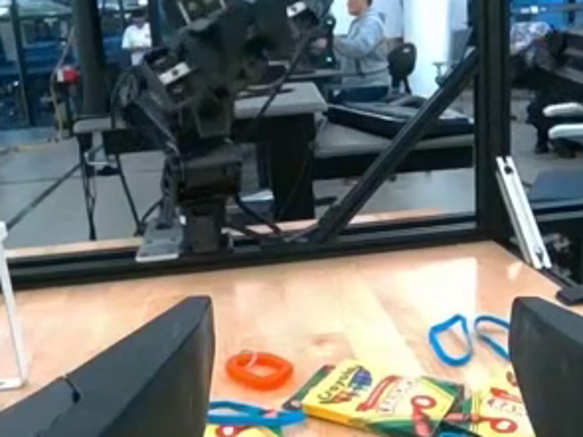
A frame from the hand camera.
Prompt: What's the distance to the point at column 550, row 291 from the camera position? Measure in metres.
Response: Around 0.632 metres

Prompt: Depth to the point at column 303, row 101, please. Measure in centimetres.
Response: Around 118.7 centimetres

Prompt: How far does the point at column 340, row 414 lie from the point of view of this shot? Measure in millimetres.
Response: Around 439 millimetres

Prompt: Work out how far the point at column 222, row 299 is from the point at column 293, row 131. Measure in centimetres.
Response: Around 53.0 centimetres

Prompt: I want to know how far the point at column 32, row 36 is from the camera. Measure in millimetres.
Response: Around 4906 millimetres

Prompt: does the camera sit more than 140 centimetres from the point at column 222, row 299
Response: No

